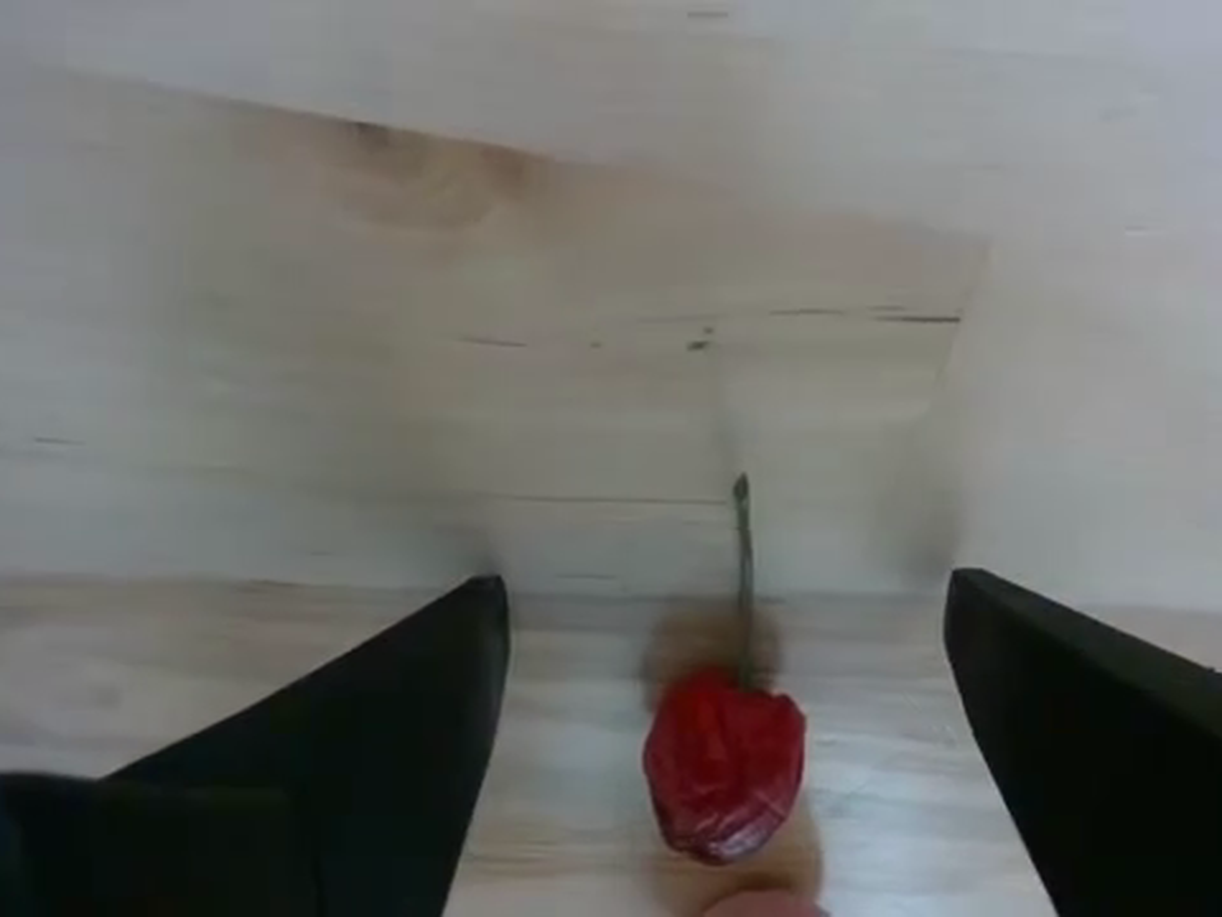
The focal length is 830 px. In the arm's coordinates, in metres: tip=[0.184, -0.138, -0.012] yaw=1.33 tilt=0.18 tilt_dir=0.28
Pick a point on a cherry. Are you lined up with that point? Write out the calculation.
Cherry: pixel (724, 760)
Where the gripper would land: (720, 610)
Offset right in the image ≈ -0.002 m
Offset up in the image ≈ -0.013 m
Image right, in the arm's axes = (cos(yaw), sin(yaw)) = (cos(1.33), sin(1.33)) = (0.238, 0.971)
Image up, in the arm's axes = (-sin(yaw), cos(yaw)) = (-0.971, 0.238)
Move = offset right × image right + offset up × image up = -0.002 × (0.238, 0.971) + (-0.013) × (-0.971, 0.238) = (0.012, -0.005) m
Target = tip + move = (0.184, -0.138) + (0.012, -0.005) = (0.196, -0.143) m
Distance to move = √(0.012² + (-0.005)²) = 0.013 m
Lined up (within 0.02 m)? 0.013 < 0.02, so yes
